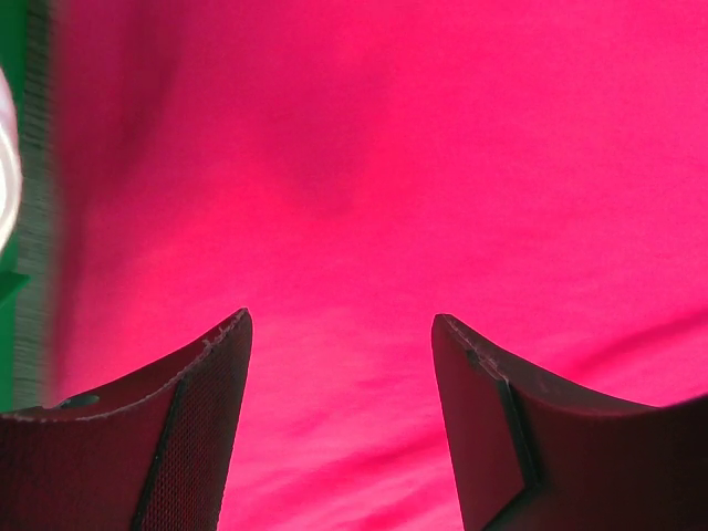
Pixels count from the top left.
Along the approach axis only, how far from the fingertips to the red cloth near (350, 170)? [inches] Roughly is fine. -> 3
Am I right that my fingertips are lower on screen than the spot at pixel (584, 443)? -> no
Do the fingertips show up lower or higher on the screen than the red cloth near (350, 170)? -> lower
